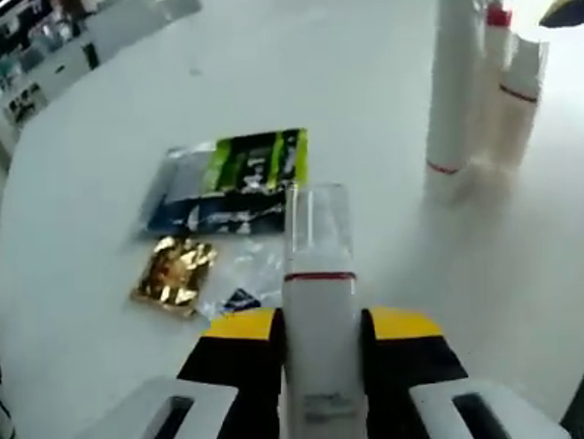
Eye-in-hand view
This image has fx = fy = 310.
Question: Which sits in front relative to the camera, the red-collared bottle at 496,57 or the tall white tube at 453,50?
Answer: tall white tube

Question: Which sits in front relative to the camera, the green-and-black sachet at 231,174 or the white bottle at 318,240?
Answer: white bottle

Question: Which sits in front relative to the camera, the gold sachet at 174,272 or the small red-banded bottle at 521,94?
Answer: small red-banded bottle

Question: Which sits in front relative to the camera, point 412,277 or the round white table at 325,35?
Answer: point 412,277

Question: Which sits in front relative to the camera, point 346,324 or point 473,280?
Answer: point 346,324

